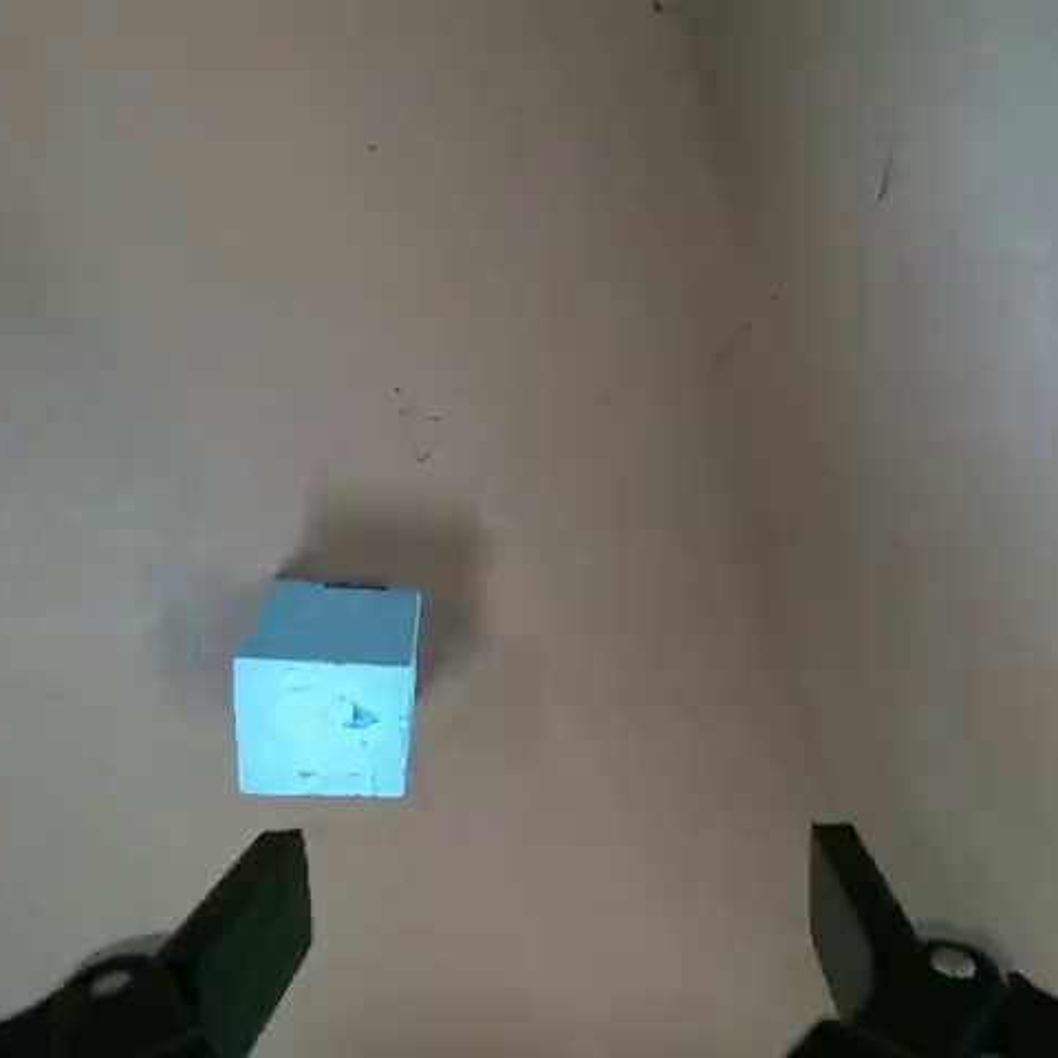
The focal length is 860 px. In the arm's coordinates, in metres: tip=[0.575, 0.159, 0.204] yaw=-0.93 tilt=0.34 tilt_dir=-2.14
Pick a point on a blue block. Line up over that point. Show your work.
Blue block: pixel (331, 688)
Spot straight below the gripper: (529, 461)
Error right in the picture ≈ -0.076 m
Error up in the picture ≈ -0.064 m
Picture right, in the arm's axes = (cos(yaw), sin(yaw)) = (cos(-0.93), sin(-0.93)) = (0.598, -0.802)
Picture up, in the arm's axes = (-sin(yaw), cos(yaw)) = (0.802, 0.598)
Move = error right × picture right + error up × picture up = -0.076 × (0.598, -0.802) + (-0.064) × (0.802, 0.598) = (-0.097, 0.023) m
Goal = tip + move = (0.575, 0.159) + (-0.097, 0.023) = (0.478, 0.182) m
Length of the move = √((-0.097)² + 0.023²) = 0.100 m
Lined up already (within 0.02 m)? 0.100 ≥ 0.02, so no
